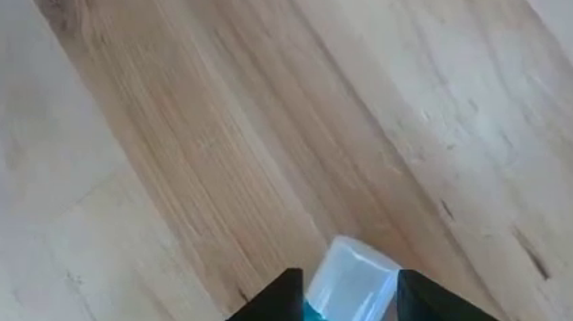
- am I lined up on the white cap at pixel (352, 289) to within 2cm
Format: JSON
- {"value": true}
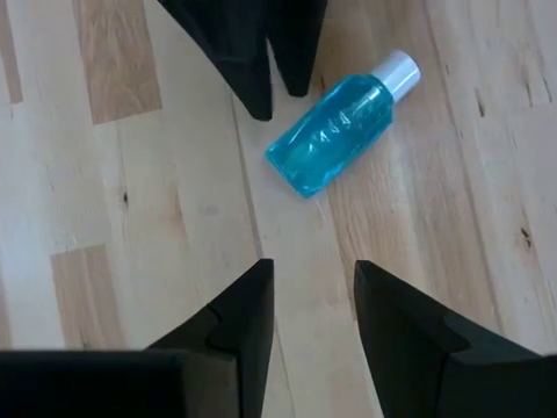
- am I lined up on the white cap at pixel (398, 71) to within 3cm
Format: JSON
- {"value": false}
